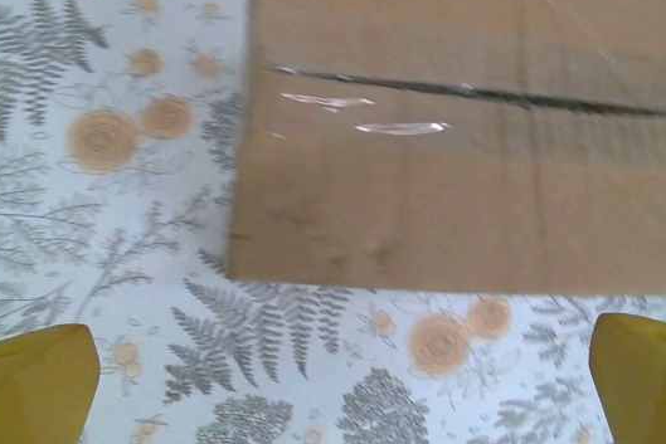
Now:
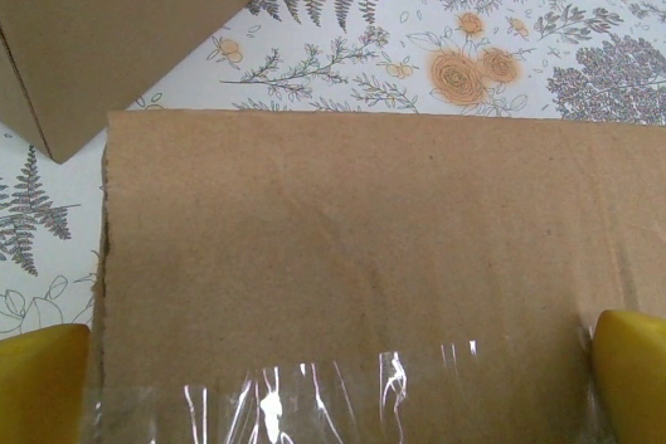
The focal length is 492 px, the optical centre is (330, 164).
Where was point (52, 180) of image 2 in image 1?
[88, 9]
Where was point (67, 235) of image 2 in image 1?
[107, 46]
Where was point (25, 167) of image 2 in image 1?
[67, 3]
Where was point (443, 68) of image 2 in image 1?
out of view
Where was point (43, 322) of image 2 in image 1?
[104, 102]
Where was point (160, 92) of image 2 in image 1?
out of view
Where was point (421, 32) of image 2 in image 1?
out of view
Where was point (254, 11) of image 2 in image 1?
out of view
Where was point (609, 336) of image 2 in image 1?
on the gripper
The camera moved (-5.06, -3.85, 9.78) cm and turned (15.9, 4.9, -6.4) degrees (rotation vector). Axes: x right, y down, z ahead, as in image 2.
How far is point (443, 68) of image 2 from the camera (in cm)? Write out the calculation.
Match in image 1: out of view, so can't triangulate
Depth ≈ 33.6 cm
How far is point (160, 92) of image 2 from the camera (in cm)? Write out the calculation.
Match in image 1: out of view, so can't triangulate
Depth ≈ 26.2 cm
